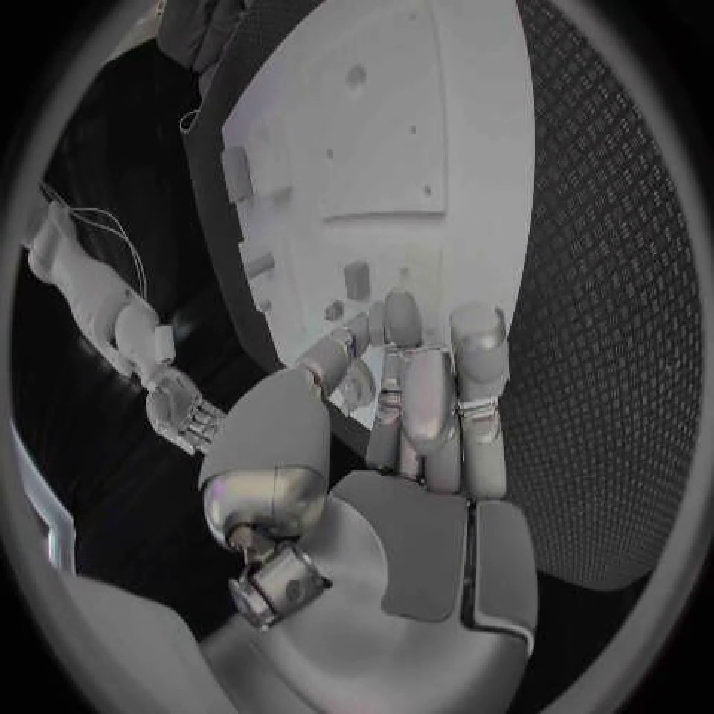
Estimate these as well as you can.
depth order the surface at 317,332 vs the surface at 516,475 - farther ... The surface at 317,332.
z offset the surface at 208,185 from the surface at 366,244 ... 151 mm.
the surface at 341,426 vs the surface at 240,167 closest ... The surface at 240,167.
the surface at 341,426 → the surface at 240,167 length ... 364 mm.
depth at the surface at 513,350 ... 114 mm.
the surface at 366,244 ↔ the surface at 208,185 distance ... 434 mm.
